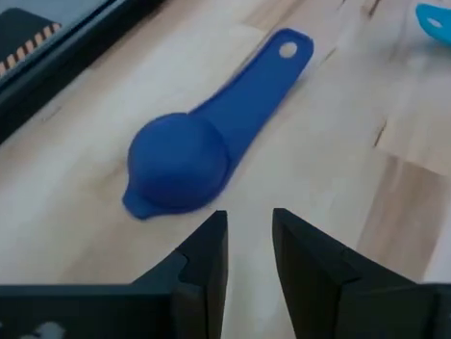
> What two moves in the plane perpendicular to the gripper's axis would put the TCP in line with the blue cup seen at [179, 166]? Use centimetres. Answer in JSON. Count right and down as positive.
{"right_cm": -2.8, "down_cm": -1.0}
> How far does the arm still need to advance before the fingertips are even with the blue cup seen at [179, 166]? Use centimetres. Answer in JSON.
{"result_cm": 3.3}
